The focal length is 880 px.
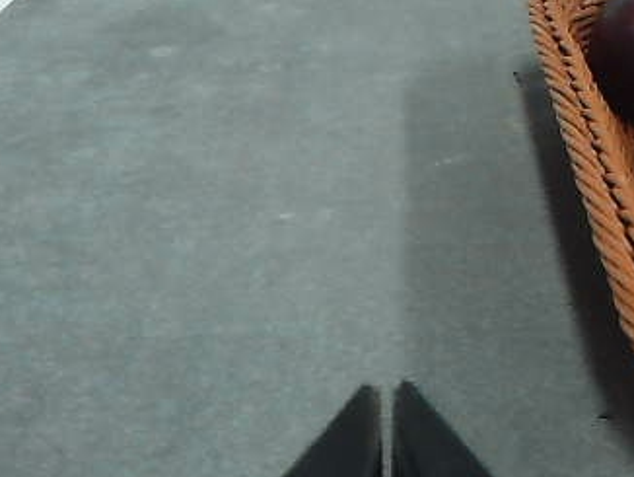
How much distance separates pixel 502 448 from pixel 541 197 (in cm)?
13.8

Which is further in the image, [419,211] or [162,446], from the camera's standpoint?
[419,211]

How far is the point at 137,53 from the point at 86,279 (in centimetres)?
22.5

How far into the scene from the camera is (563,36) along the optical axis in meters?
0.35

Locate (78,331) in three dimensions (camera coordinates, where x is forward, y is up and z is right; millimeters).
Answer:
(328, -33, -85)

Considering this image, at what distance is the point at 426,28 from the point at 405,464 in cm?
46.3

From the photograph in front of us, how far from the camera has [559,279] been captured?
0.32m

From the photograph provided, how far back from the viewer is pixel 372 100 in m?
0.46

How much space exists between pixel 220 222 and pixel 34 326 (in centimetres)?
8.5

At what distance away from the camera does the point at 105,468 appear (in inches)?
10.84

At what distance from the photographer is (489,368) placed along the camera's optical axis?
0.951 feet

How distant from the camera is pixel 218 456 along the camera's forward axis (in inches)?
10.75

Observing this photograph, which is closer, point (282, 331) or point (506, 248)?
point (282, 331)

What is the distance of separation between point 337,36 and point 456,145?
156 mm

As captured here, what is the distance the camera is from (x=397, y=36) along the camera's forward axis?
52.5 centimetres

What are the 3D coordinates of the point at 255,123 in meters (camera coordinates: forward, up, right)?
(0.448, 0.058, -0.031)

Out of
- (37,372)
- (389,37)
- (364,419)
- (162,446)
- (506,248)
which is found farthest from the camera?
(389,37)

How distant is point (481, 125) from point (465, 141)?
0.056 ft

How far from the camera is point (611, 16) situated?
375 mm

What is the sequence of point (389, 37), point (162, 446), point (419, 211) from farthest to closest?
point (389, 37) → point (419, 211) → point (162, 446)

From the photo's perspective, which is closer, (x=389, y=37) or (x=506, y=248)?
(x=506, y=248)

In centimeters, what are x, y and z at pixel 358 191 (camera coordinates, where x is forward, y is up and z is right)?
(38.6, 2.1, 1.8)

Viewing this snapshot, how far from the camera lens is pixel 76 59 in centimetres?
54.3
